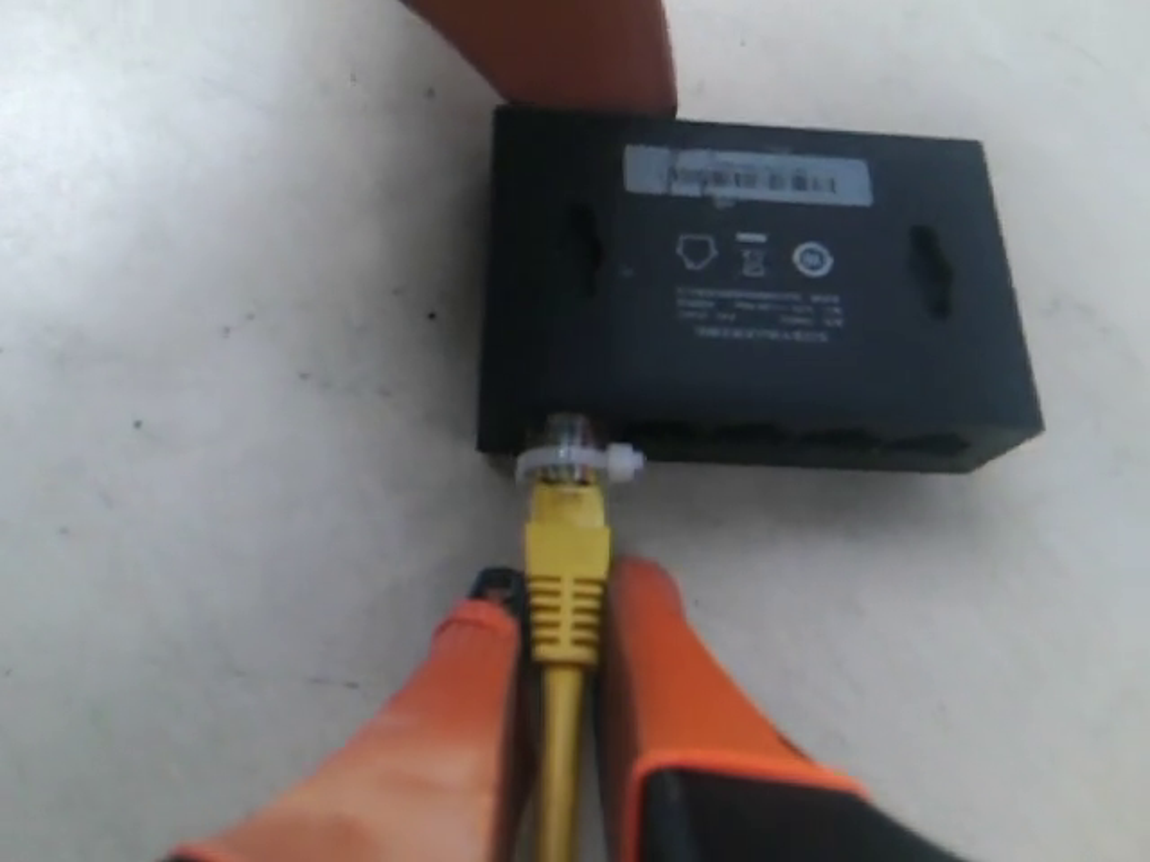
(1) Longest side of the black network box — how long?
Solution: 3.2in.
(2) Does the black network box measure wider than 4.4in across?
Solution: No.
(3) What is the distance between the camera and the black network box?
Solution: 5.0in.
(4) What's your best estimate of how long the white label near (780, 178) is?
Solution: 1.6in.
